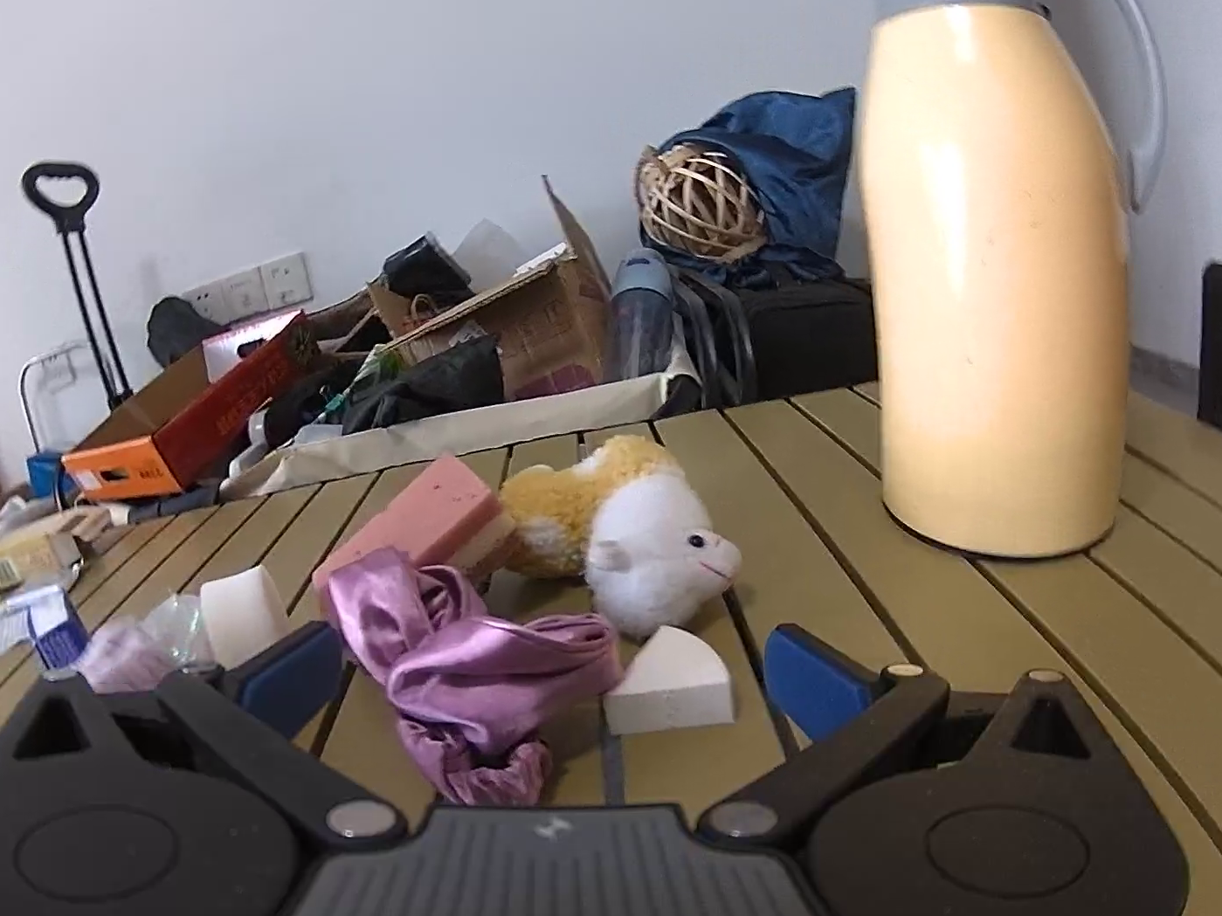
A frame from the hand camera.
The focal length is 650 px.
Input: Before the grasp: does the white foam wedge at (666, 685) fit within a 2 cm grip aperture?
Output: no
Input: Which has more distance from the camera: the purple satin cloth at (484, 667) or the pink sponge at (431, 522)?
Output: Looks like the pink sponge.
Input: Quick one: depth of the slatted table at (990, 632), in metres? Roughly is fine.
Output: Estimated at 0.21 m.
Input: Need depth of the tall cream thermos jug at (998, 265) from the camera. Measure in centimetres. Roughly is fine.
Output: Approximately 21 cm.
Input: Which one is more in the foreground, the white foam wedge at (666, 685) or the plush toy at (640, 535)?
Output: It's the white foam wedge.
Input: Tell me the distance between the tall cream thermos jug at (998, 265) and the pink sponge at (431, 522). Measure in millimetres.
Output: Somewhere around 275 mm.
